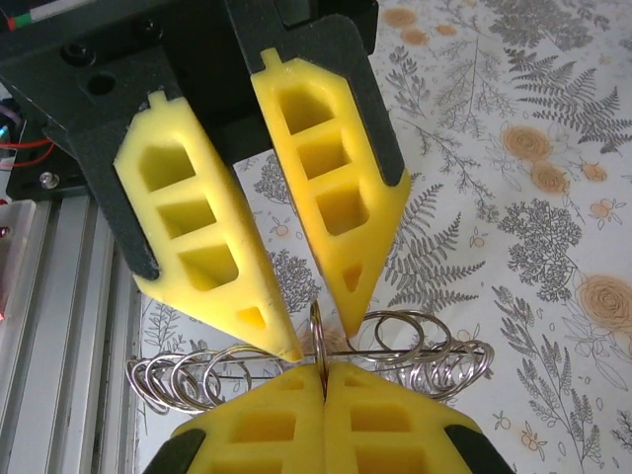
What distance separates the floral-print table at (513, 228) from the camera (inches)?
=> 11.2
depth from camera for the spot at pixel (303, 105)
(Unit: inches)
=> 3.5
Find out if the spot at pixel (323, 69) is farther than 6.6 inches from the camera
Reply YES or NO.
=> NO
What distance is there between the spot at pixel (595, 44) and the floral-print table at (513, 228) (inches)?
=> 10.7
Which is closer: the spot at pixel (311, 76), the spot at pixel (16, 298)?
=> spot at pixel (311, 76)
